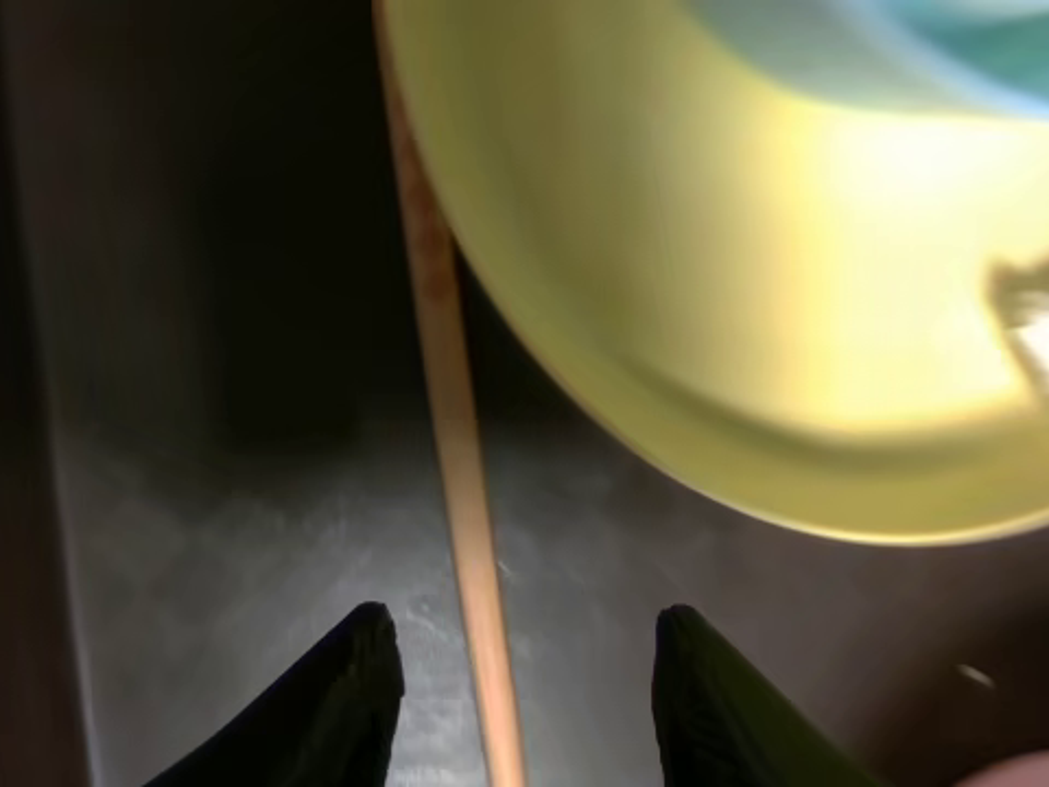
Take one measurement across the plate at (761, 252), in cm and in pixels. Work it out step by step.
Physical span ≈ 7.3 cm
Edge pixels: (715, 497), (808, 96)
Span in pixels = √((808 - 715)² + (497 - 96)²) = 412 px
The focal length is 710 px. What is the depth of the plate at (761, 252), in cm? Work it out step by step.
Distance from the camera = focal length × physical span / span in pixels = 710 × 7.3 / 412 = 12.6 cm
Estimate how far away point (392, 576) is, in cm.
13.0
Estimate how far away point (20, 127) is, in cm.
10.8
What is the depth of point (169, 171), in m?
0.113
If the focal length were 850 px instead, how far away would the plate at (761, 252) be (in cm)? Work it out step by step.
Distance from the camera = focal length × physical span / span in pixels = 850 × 7.3 / 412 = 15.1 cm
